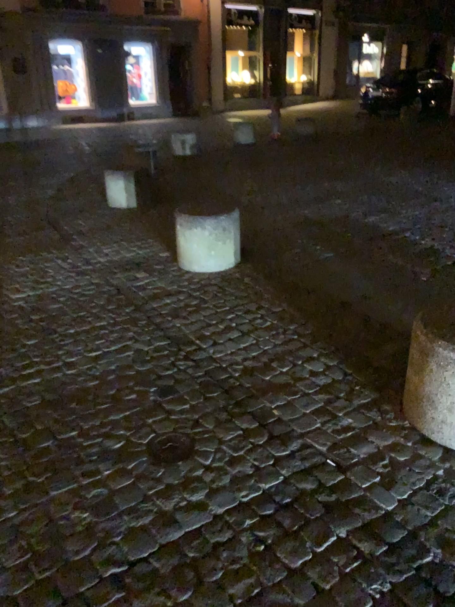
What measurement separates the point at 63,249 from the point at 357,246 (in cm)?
243

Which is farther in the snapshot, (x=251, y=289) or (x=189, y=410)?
(x=251, y=289)

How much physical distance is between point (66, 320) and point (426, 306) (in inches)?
78.9

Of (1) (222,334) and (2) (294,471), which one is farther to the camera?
(1) (222,334)

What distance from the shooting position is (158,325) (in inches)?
116

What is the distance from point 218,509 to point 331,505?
15.1 inches

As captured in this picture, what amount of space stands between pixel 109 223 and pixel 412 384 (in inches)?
143

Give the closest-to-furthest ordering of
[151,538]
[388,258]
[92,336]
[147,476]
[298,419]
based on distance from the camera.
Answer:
[151,538], [147,476], [298,419], [92,336], [388,258]

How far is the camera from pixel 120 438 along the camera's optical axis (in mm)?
1999

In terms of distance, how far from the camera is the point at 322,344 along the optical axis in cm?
269

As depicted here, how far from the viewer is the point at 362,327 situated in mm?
2836

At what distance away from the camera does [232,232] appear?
12.3ft

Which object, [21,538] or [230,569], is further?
[21,538]

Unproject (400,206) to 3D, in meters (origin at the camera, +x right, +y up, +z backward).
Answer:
(1.72, 0.89, -4.98)

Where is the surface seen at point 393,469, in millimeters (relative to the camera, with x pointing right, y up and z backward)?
(608, -629, -1837)

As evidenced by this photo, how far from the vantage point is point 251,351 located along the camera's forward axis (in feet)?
8.68

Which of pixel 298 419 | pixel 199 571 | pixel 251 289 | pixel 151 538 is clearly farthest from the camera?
pixel 251 289

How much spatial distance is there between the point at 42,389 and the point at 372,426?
148cm

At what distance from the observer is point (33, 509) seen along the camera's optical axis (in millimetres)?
1675

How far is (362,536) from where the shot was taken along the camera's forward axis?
1.58 m

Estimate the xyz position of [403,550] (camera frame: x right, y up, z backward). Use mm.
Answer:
(537, -770, -1533)

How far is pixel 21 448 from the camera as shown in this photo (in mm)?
1952

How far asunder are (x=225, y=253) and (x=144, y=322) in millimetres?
1002
